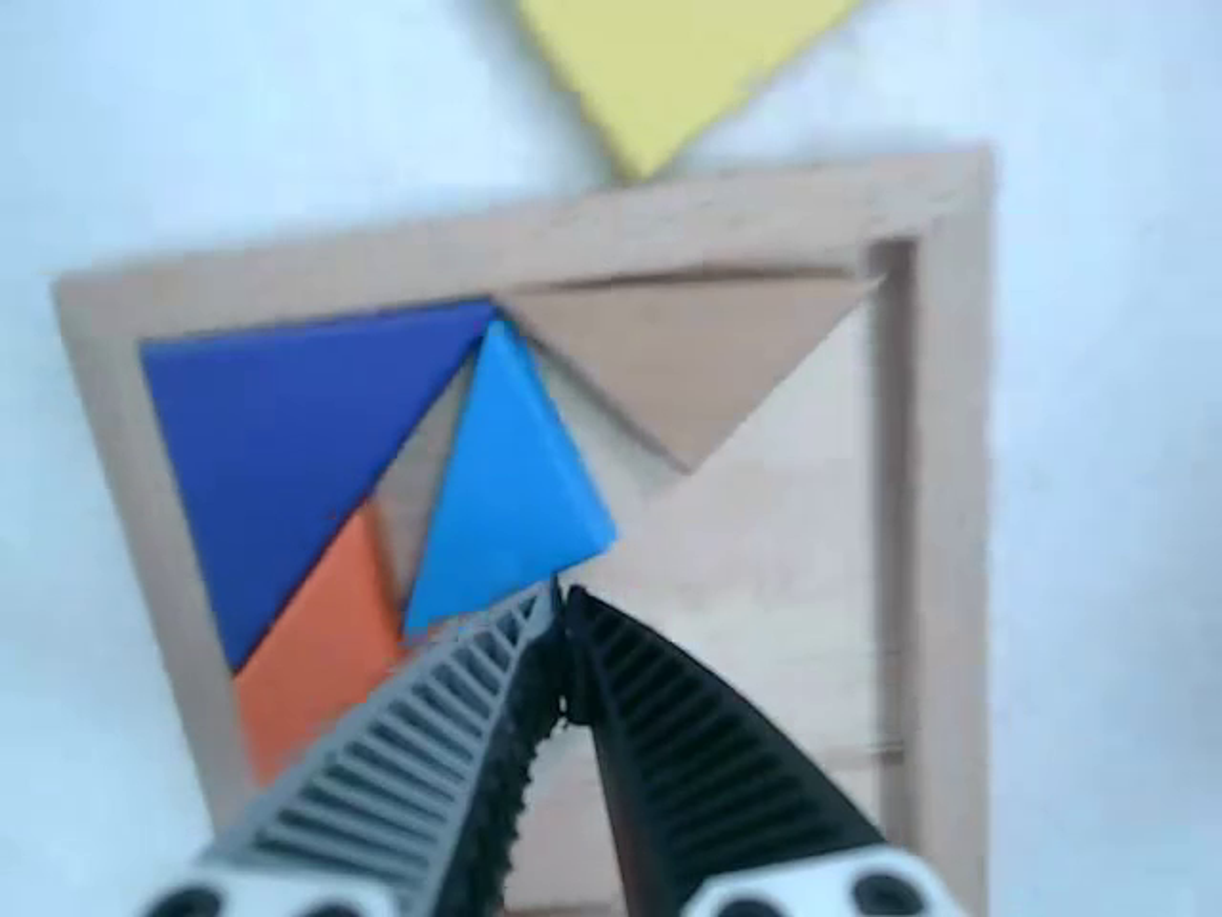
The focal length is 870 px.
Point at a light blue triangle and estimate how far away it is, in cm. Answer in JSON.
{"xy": [501, 488], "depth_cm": 11.5}
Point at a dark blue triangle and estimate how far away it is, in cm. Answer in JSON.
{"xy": [287, 428], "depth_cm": 11.2}
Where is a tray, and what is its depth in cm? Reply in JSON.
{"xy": [946, 480], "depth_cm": 11.4}
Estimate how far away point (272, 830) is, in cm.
8.6
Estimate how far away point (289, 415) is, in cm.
11.2
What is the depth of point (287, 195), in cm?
11.1
